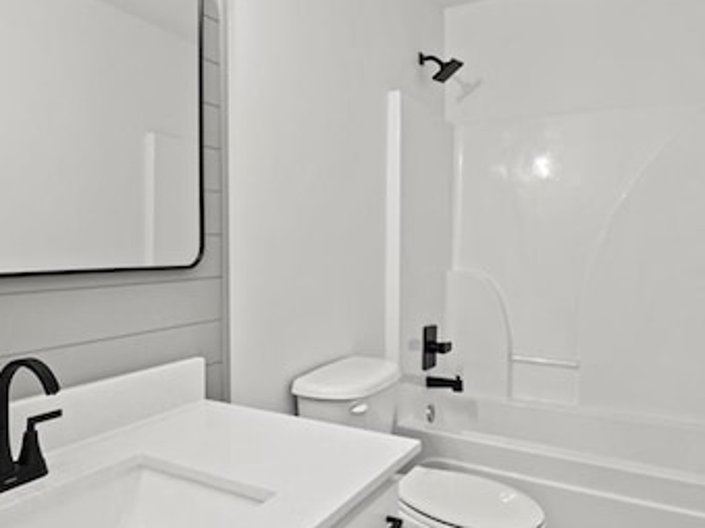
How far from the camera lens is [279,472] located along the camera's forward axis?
42.6 inches

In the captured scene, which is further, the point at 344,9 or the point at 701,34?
the point at 701,34

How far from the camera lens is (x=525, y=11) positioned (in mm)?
3174

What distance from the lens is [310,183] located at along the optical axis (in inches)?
81.0

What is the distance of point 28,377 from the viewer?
3.65 feet

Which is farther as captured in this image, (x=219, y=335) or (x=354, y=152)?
(x=354, y=152)

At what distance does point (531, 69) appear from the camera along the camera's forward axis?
10.5 ft

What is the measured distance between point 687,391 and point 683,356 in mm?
149

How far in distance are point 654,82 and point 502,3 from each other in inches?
32.6

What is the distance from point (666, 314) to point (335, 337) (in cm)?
160

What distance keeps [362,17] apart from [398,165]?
61 centimetres

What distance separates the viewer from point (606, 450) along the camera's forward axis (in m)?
2.88

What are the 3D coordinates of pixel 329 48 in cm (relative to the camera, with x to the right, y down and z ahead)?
(-9, -76, 215)

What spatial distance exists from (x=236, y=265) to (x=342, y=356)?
69 cm

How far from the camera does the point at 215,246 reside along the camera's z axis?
5.36ft

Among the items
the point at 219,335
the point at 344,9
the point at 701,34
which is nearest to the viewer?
the point at 219,335

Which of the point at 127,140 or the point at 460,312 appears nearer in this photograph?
the point at 127,140

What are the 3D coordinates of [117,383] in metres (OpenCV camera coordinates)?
(-0.50, 0.25, 1.27)

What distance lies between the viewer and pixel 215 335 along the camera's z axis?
1639mm

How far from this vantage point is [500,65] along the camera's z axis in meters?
3.24

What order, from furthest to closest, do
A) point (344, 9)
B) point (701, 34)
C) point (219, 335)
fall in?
point (701, 34)
point (344, 9)
point (219, 335)

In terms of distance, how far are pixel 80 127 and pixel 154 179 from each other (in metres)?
0.23

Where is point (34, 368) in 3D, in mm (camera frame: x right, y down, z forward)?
(-494, 163, 913)
